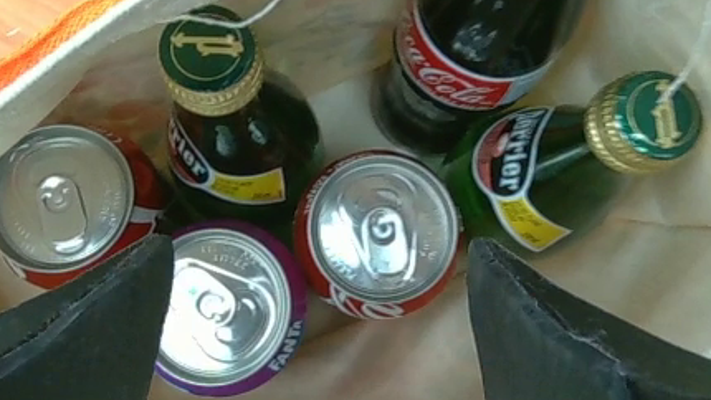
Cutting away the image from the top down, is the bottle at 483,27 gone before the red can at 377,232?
yes
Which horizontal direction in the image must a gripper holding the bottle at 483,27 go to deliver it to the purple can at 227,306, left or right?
left
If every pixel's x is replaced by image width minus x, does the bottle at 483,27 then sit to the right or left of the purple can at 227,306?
left
